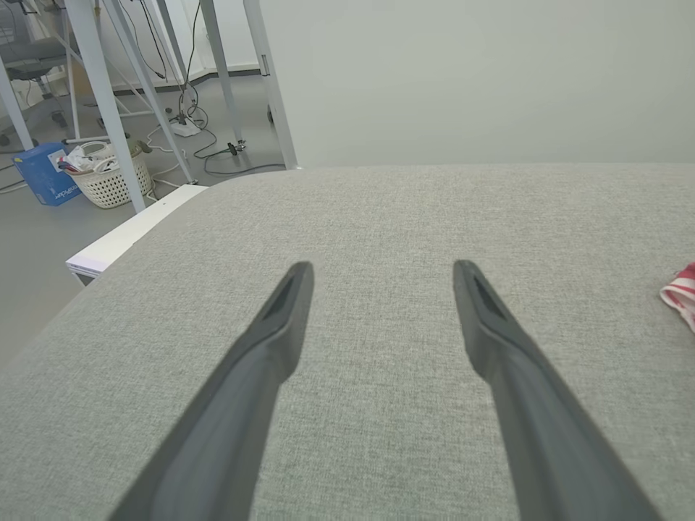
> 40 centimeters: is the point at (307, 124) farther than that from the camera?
yep
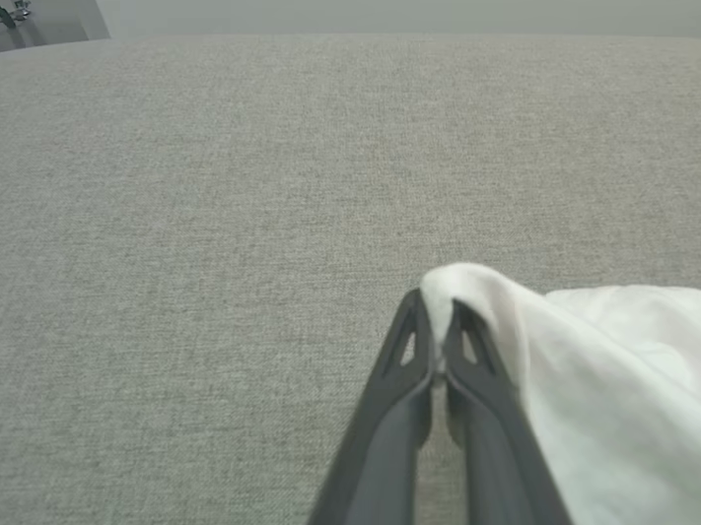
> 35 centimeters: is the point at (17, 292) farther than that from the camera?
nope
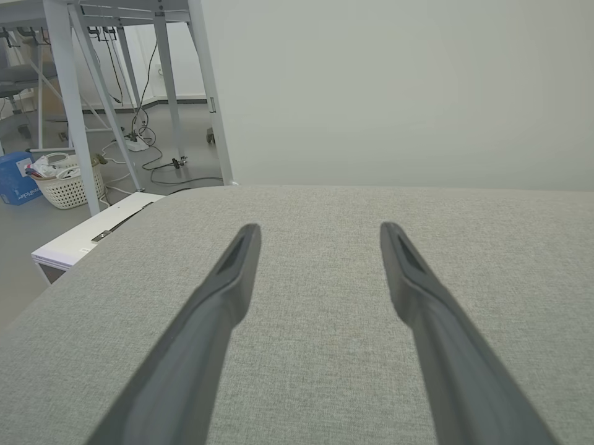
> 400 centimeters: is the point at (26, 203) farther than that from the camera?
nope
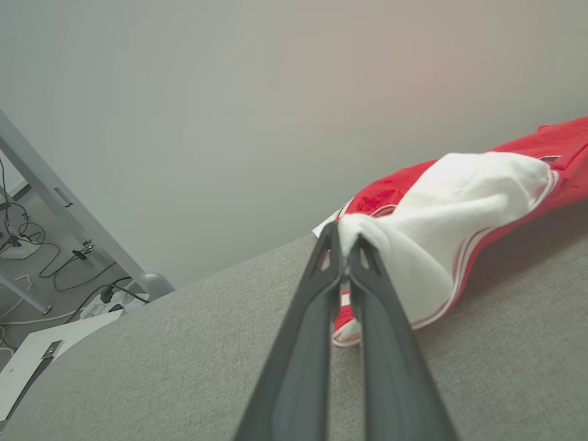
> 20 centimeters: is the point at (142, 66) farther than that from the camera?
yep
